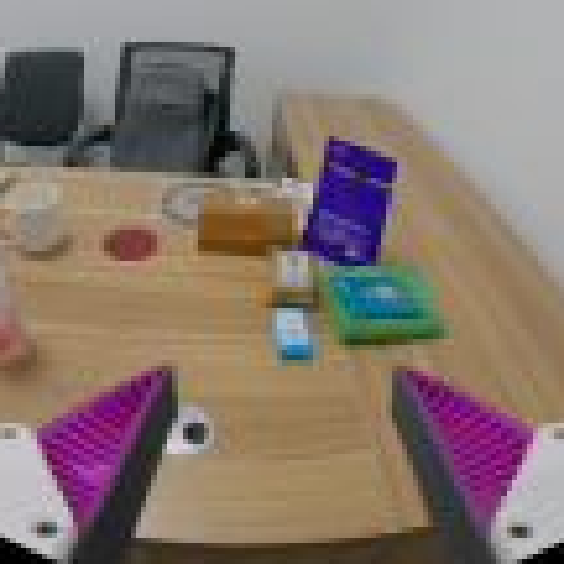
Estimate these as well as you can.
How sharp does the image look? Blurry and low resolution
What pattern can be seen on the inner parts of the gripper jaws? They have a row of parallel ridges or stripes.
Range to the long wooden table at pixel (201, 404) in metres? 0.496 metres
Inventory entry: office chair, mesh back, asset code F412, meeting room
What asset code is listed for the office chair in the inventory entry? The asset code listed for the office chair is F412.
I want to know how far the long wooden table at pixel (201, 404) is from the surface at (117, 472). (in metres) 0.411 metres
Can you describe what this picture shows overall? A gripper with two jaws reaches over a wooden table that holds a white mug, a brown case, a purple package and several other small items. Dark office chairs stand behind the table against a pale wall.
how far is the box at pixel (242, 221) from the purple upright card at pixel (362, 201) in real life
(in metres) 0.187 metres
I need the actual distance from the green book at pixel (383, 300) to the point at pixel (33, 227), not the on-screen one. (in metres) 0.524 metres
